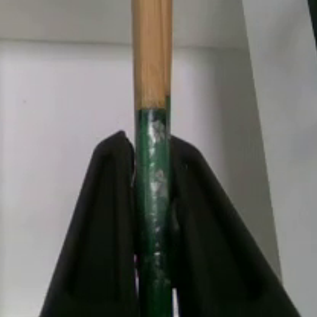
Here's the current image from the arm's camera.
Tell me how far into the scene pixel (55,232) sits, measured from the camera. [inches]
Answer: 19.4 in
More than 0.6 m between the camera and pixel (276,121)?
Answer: no
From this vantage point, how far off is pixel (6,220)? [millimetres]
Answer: 484 mm
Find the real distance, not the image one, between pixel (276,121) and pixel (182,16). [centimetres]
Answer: 20.6 cm
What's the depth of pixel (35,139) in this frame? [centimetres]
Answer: 50.9 cm
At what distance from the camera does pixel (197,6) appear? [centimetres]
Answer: 50.6 cm
